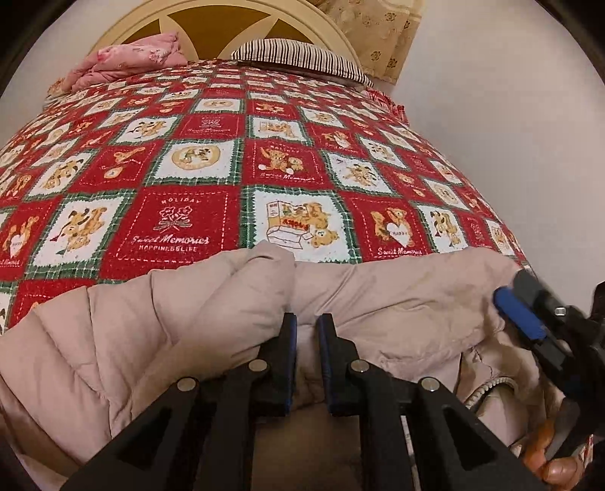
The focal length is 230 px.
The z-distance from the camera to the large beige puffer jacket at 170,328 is 85 mm.
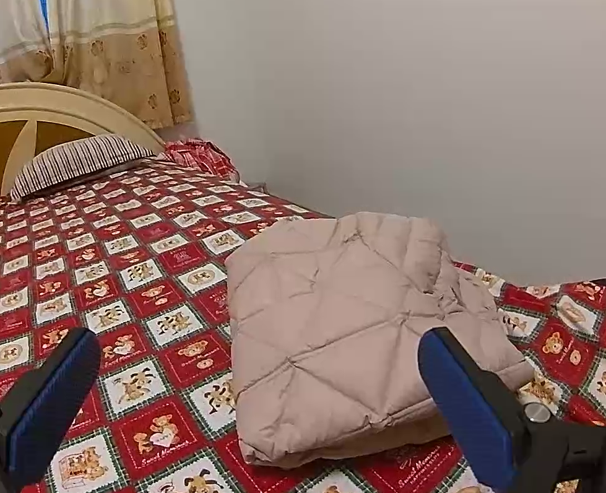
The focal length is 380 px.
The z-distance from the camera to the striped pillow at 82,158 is 1322 mm.
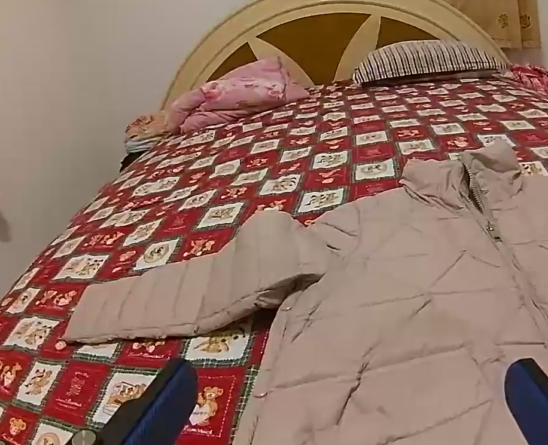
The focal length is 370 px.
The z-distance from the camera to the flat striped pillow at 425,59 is 1269 mm.
